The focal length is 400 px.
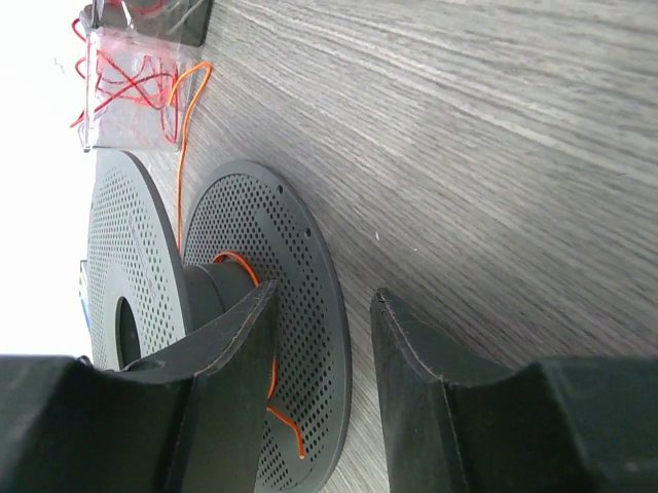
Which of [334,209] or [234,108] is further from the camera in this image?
[234,108]

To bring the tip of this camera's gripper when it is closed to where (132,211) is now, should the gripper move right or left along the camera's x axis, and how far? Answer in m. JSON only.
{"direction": "left", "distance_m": 0.080}

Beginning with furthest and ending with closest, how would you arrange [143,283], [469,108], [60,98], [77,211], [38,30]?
1. [77,211]
2. [60,98]
3. [38,30]
4. [143,283]
5. [469,108]

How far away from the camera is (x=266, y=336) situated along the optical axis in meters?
0.13

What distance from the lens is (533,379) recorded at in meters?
0.04

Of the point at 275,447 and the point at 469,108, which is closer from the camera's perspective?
the point at 469,108

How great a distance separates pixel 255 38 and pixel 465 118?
0.463 feet

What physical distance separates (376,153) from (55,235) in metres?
0.71

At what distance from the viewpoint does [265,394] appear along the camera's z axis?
0.13 meters

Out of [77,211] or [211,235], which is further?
[77,211]

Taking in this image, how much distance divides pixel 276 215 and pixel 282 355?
72mm

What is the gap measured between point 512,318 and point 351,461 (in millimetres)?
102

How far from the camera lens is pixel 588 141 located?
0.10 m

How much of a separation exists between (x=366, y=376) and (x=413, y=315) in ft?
0.20

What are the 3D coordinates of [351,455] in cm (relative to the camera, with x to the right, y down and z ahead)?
(0.9, 9.0, 17.1)

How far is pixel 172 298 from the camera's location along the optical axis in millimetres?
135

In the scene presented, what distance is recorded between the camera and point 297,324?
0.20 m

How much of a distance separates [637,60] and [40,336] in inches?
37.37

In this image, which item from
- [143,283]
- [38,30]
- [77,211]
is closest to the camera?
[143,283]

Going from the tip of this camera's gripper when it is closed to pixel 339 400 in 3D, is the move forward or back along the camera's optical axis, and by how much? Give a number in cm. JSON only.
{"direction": "forward", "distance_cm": 2.3}

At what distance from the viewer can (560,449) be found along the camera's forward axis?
0.04 meters

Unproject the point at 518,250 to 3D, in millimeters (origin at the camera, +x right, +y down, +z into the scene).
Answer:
(52, 1, 111)

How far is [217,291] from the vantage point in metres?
0.20

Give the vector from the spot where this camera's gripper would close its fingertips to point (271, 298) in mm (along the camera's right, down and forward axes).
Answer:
(-17, 0, -11)

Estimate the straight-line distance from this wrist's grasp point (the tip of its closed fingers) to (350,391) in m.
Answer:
0.05

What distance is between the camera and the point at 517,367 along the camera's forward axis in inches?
4.45

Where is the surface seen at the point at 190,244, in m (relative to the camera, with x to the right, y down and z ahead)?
(-0.104, -0.001, 0.300)
